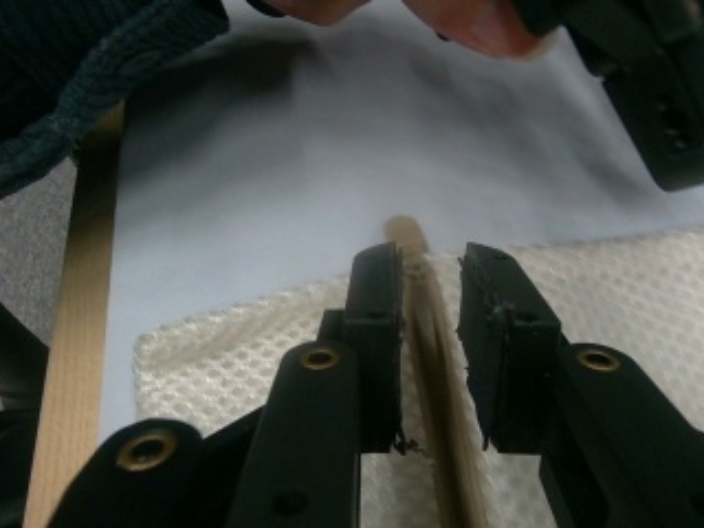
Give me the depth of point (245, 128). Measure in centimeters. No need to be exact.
Point (245, 128) sits about 17cm away.
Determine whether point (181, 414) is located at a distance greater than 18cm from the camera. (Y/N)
N
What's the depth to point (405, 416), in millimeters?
It's roughly 110mm from the lens.
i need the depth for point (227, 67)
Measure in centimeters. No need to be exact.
The camera is 19cm from point (227, 67).
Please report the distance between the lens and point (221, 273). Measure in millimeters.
Point (221, 273) sits about 144mm away.
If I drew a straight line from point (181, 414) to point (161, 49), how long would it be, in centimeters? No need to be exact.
Just about 9cm.
